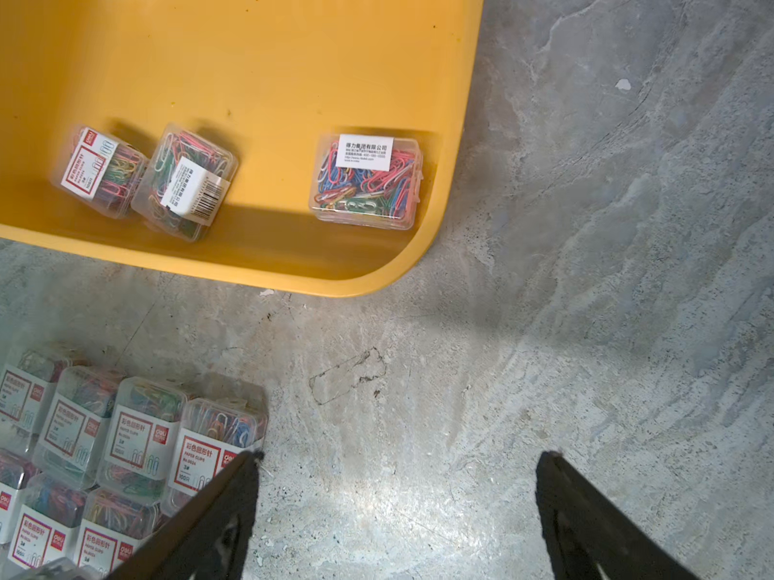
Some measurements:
would 36 cm of forward travel leave the gripper short of the yellow tray at pixel (269, 73)
No.
Which way, and how far, should the hand shift sideways to be centered on the yellow tray at pixel (269, 73)? Use centimetres.
Left 9.9 cm.
For pointing straight at the yellow tray at pixel (269, 73), is the needed shift up or down in the camera frame?
Up.
